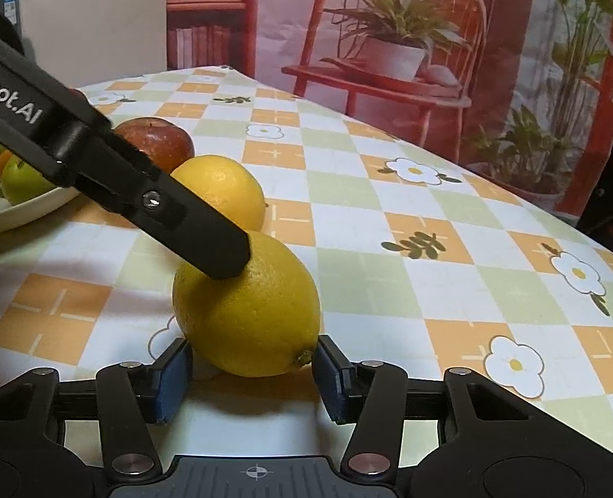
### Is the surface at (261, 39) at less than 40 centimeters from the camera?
no

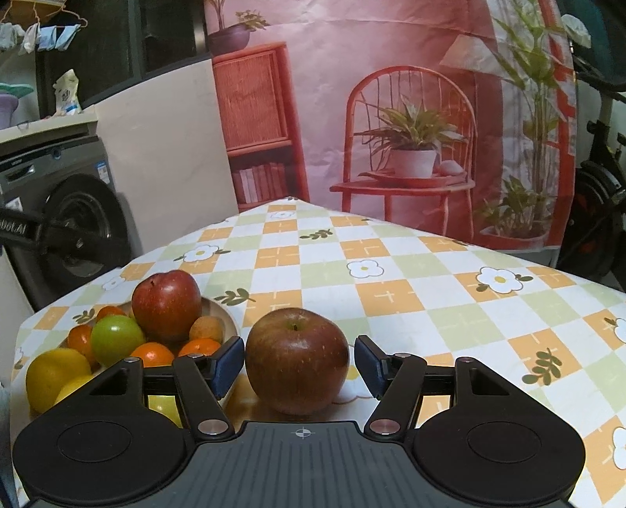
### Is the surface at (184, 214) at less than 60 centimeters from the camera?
no

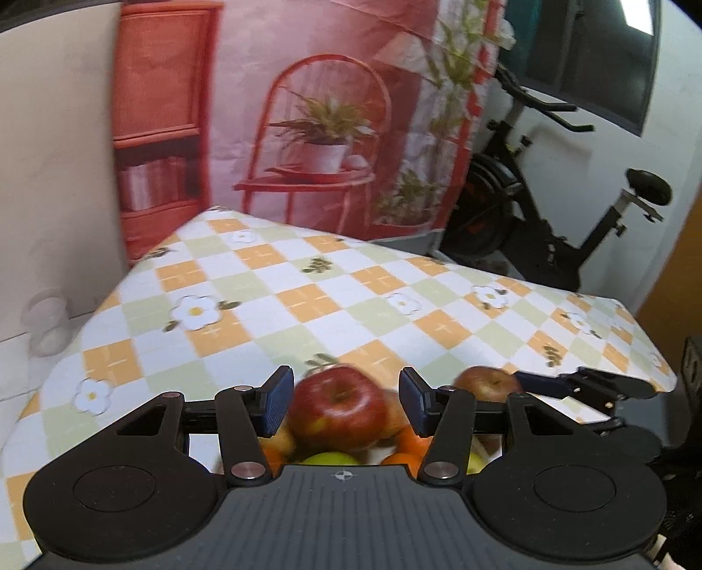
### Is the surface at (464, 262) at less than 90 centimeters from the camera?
no

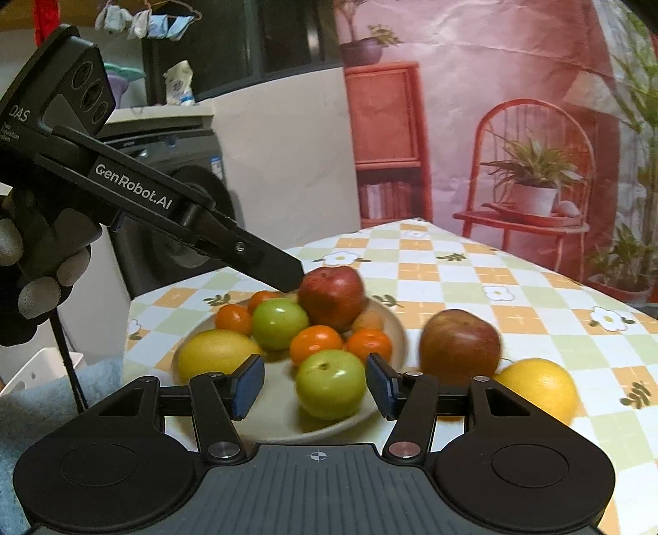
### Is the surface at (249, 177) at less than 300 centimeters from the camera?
yes

